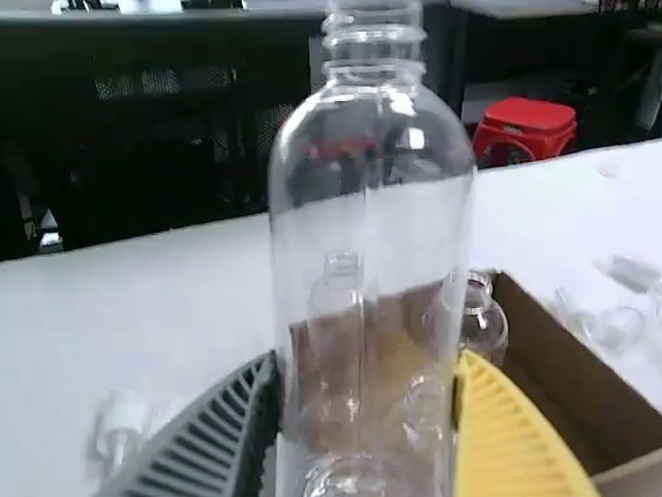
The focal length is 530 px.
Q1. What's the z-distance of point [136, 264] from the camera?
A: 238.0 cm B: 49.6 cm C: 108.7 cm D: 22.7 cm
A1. B

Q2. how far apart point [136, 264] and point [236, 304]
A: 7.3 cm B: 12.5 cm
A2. B

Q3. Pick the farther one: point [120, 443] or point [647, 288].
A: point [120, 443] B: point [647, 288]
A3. B

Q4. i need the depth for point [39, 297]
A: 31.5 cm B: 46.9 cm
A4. B

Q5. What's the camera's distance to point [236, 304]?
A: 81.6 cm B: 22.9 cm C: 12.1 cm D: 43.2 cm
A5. D

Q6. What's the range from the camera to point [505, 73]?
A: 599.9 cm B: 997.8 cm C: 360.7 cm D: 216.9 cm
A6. D

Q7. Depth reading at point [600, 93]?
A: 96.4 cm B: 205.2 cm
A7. B

